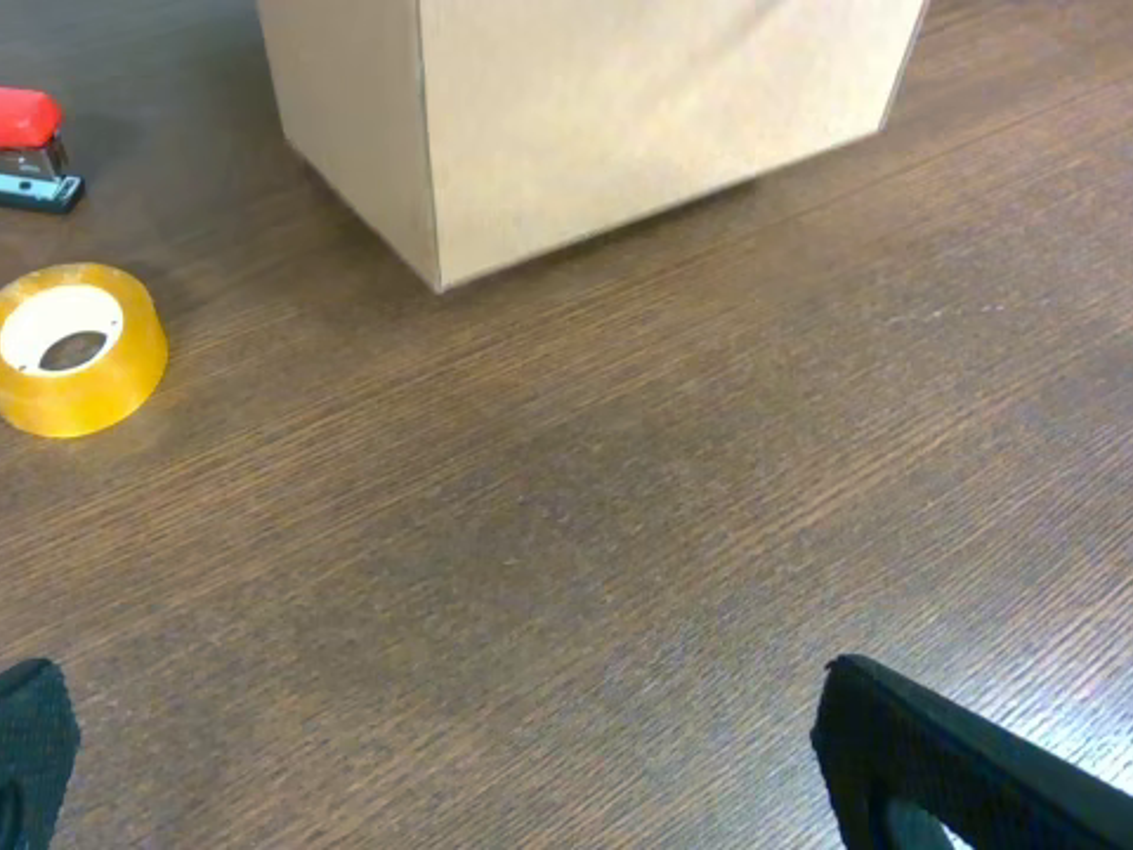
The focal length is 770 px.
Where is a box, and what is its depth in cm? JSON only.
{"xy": [508, 121], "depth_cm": 18.8}
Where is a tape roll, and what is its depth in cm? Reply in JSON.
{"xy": [67, 303], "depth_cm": 24.2}
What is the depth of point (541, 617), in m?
0.21
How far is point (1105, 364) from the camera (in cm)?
27.4
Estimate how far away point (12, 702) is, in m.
0.08
